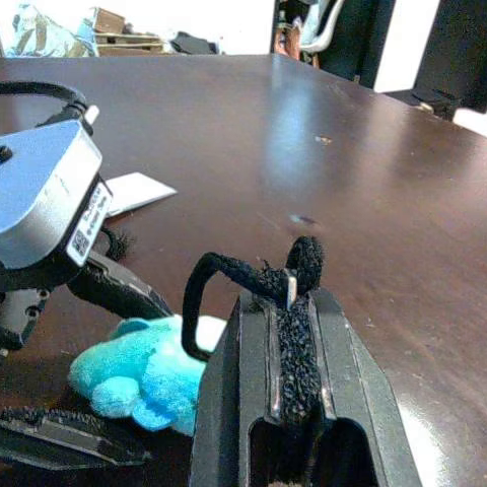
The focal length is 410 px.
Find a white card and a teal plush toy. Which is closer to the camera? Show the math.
White card: pixel (134, 190), depth: about 39.1 cm
Teal plush toy: pixel (139, 374), depth: about 18.0 cm
Compare the depths: 18.0 < 39.1
Closer: teal plush toy
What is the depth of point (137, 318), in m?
0.212
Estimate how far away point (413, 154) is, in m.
0.531
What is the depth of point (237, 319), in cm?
8.4
